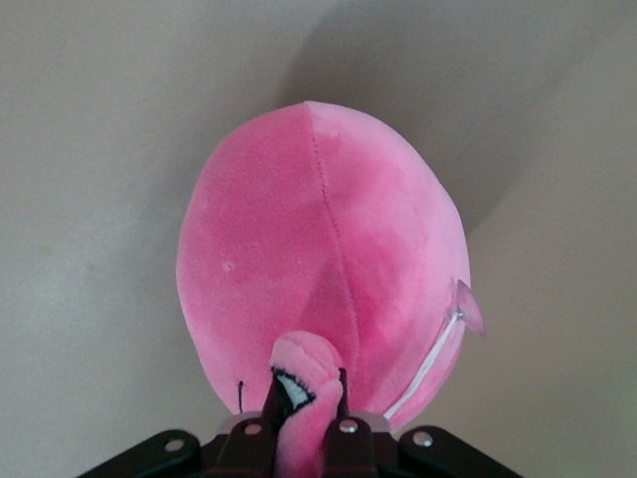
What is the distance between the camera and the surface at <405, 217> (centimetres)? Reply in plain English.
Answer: The range from the camera to the surface at <405, 217> is 17.2 centimetres.
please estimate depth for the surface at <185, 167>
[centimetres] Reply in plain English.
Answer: Seen from the camera, the surface at <185, 167> lies at a depth of 30.7 centimetres.
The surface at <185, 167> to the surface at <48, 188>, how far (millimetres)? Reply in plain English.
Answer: As the crow flies, the surface at <185, 167> to the surface at <48, 188> is 97 millimetres.
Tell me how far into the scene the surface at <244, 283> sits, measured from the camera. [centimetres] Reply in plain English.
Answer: Measured from the camera, the surface at <244, 283> is 16.1 centimetres away.
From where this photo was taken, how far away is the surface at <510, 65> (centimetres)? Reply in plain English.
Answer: From the viewpoint of this photo, the surface at <510, 65> is 27.6 centimetres away.
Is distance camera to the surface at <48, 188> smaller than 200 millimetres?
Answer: No.
